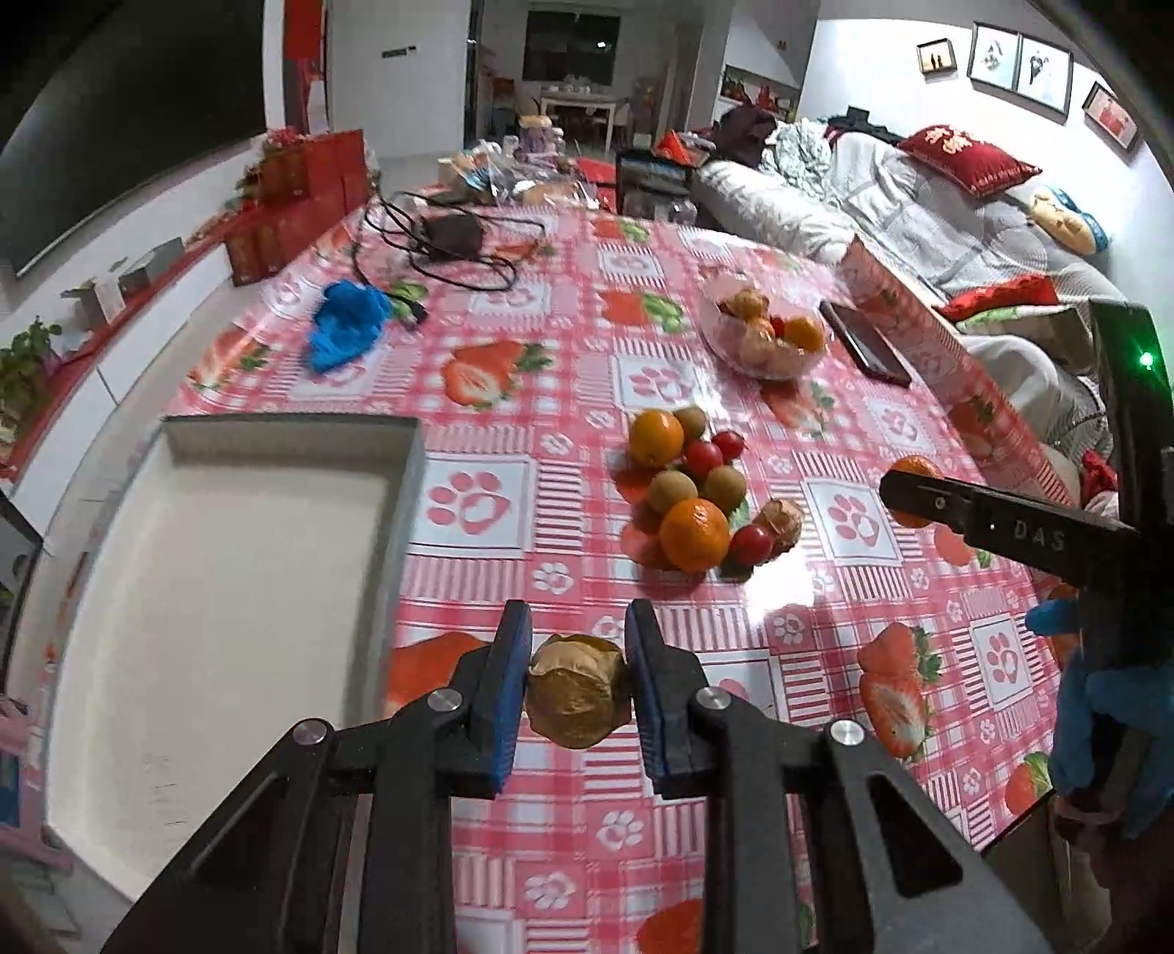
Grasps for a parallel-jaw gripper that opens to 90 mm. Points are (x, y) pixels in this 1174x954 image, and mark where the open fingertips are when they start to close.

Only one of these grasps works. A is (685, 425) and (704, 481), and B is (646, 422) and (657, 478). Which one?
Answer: B

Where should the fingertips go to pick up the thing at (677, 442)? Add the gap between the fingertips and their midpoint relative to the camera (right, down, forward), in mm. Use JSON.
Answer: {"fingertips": [[610, 435], [693, 463]], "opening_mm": 55, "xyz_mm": [48, -32, 278]}

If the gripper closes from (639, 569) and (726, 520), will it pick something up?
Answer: Yes

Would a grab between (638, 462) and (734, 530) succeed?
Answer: No

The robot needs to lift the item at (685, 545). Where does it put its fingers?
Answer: [[643, 520], [736, 574]]

